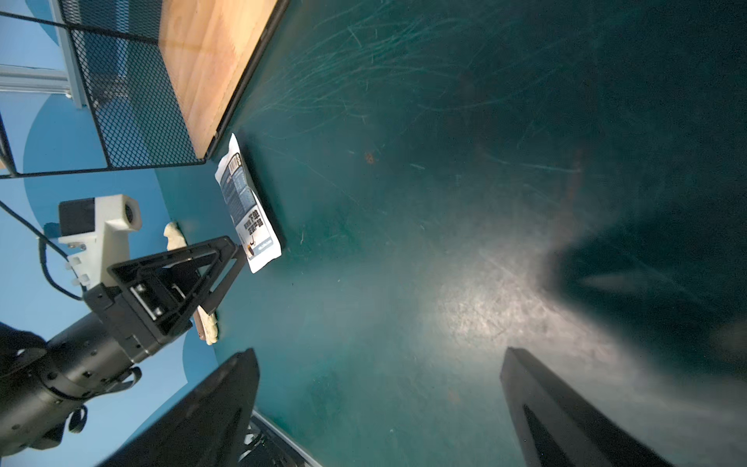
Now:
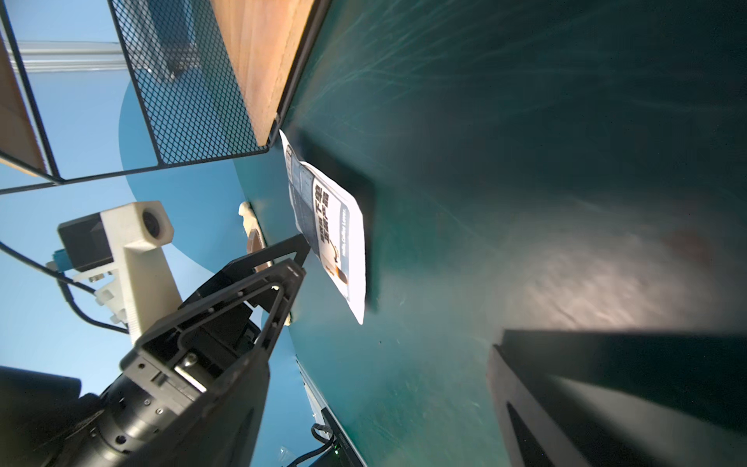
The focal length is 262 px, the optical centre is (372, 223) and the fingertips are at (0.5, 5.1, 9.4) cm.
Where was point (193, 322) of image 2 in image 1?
[151, 262]
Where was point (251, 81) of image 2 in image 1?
[196, 109]
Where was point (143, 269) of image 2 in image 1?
[112, 243]
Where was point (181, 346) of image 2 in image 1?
[139, 275]
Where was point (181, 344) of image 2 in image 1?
[139, 274]
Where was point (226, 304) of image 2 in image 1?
[177, 257]
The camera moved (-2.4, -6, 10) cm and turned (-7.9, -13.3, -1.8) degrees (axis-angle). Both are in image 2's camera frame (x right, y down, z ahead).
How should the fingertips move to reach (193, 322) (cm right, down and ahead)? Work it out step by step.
Match in image 1: (151, 262)
Lens distortion: small
With the camera's turn undone = (151, 262) rotated by (7.9, 13.3, 1.8) degrees = (240, 217)
Parallax in y = 217 - 322 = -105 px
Pixels from centre = 217 - 223 = -6 px
Depth = (focal length * move down - pixels from centre * move ahead) / parallax = (262 * (-6) - (-6) * 10) / (-105) = (-1572 - (-60)) / (-105) = -1512 / (-105) = 14.4 cm
Right of the camera ~ -9.9 cm
Down from the camera ~ 5.1 cm
Offset = (right, down, depth) - fingertips = (-9.9, 5.1, 14.4) - (0.5, 5.1, 9.4) = (-10.4, 0.0, 5.0) cm
Is that point where the fingertips would close? no
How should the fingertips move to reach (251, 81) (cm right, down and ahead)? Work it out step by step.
Match in image 1: (196, 109)
Lens distortion: small
With the camera's turn undone = (196, 109) rotated by (7.9, 13.3, 1.8) degrees = (269, 75)
Parallax in x = 269 - 251 = 18 px
Pixels from centre = 269 - 372 = -103 px
Depth = (focal length * move right - pixels from centre * move ahead) / parallax = (262 * (-2.4) - (-103) * 10) / 18 = (-628.8 - (-1030)) / 18 = 401.2 / 18 = 22.3 cm
Right of the camera ~ -10.3 cm
Down from the camera ~ -11.3 cm
Offset = (right, down, depth) - fingertips = (-10.3, -11.3, 22.3) - (0.5, 5.1, 9.4) = (-10.8, -16.4, 12.9) cm
Is that point where the fingertips would close? no
